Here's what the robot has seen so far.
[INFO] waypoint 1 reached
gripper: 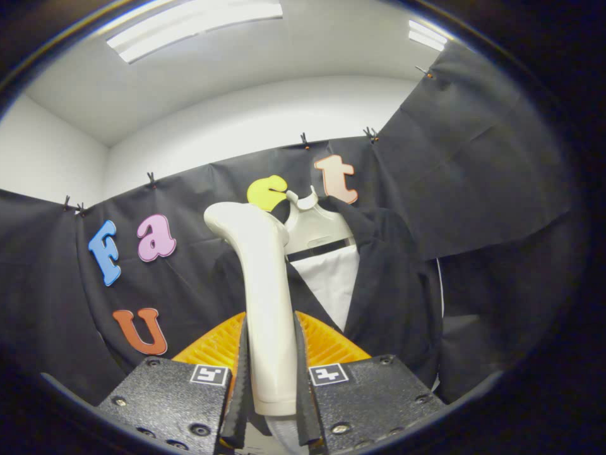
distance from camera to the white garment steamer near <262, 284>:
4.9 inches
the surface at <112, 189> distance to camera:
28.3 inches
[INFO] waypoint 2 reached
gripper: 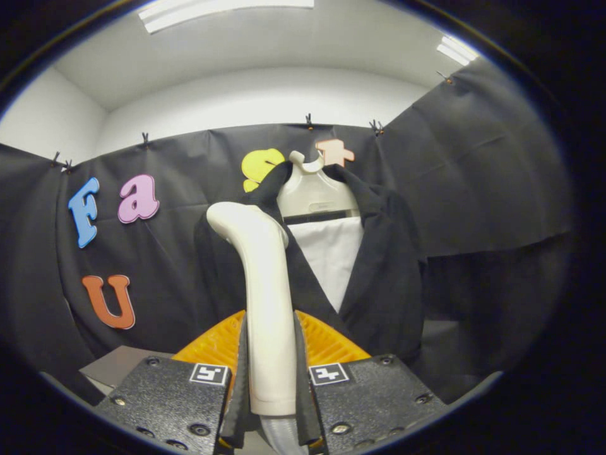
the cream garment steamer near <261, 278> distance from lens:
5.0 inches
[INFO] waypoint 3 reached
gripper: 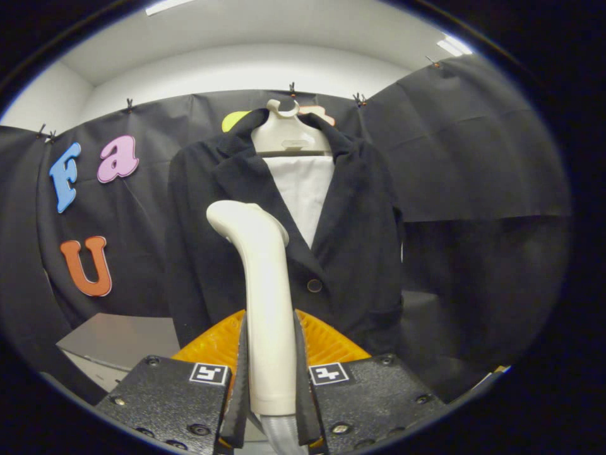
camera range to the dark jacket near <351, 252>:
12.3 inches
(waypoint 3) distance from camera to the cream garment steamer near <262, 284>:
4.8 inches
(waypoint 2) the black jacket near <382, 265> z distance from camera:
11.3 inches
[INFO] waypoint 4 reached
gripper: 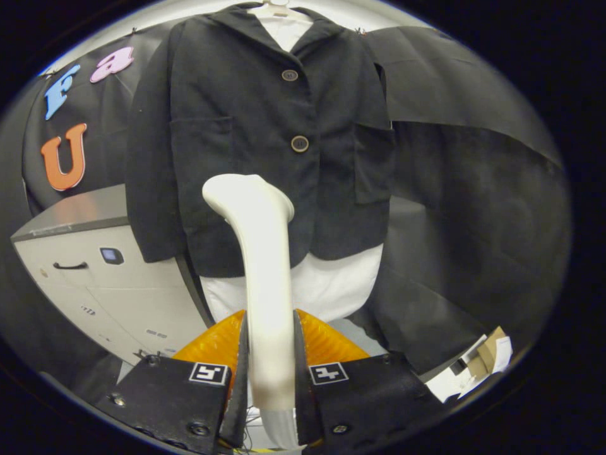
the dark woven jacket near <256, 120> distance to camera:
8.2 inches
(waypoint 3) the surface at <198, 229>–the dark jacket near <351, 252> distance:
9.0 inches
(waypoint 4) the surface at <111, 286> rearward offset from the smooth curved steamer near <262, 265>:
3.9 inches
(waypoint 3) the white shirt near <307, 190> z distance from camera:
12.0 inches
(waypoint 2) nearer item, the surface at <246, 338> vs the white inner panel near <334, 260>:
The surface at <246, 338>
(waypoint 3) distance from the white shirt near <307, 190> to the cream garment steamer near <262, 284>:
8.4 inches
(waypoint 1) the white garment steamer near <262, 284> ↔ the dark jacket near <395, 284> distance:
11.3 inches
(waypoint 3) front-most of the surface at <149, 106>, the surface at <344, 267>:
The surface at <344, 267>
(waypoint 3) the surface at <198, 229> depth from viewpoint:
9.5 inches
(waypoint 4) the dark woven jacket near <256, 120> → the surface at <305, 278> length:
10.8 inches
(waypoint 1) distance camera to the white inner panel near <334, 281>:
12.8 inches
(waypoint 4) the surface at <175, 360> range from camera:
2.2 inches
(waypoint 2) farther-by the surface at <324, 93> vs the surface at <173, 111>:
9.5 inches
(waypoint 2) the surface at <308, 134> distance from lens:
35.0 inches
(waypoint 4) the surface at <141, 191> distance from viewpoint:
7.2 inches
